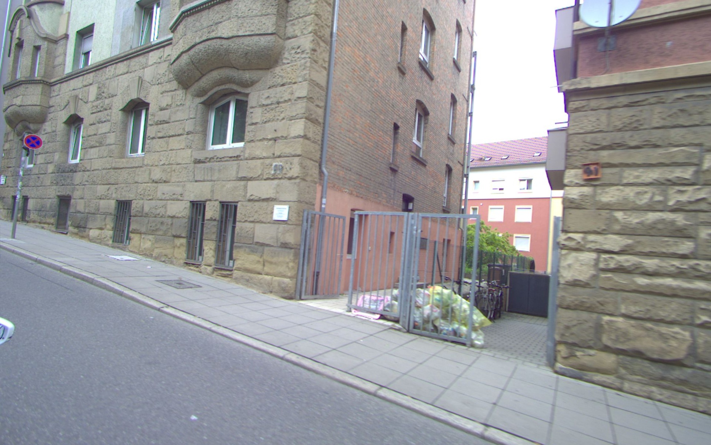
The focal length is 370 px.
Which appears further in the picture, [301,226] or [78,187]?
[78,187]

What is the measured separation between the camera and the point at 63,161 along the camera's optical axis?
44.8ft

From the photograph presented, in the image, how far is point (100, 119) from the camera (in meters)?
12.1

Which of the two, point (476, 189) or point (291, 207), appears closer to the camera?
point (291, 207)

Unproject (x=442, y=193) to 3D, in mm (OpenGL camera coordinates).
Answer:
(3714, 1646, -15873)

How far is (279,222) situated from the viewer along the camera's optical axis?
7.73 meters

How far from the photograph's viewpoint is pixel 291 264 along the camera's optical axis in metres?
7.48

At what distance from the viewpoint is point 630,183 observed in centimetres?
470

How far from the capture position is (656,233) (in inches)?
178

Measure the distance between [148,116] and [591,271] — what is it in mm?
11497

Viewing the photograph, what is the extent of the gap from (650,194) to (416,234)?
3229 millimetres

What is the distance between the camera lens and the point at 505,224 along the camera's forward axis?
1525 inches

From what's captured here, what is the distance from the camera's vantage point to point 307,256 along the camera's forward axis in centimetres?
773

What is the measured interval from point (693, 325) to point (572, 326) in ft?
4.08

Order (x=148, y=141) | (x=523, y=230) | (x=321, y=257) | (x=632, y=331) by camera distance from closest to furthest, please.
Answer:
(x=632, y=331)
(x=321, y=257)
(x=148, y=141)
(x=523, y=230)

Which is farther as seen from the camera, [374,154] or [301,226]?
[374,154]

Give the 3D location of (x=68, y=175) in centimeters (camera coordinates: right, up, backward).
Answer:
(-1031, 196, -1306)

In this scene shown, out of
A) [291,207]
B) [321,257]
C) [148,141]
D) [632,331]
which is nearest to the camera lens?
[632,331]

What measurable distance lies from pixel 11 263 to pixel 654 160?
11.6 metres

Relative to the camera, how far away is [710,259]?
425 centimetres

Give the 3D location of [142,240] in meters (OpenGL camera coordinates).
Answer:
(-6.05, -0.21, -10.30)

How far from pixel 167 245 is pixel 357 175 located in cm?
532

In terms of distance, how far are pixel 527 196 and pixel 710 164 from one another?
35976mm
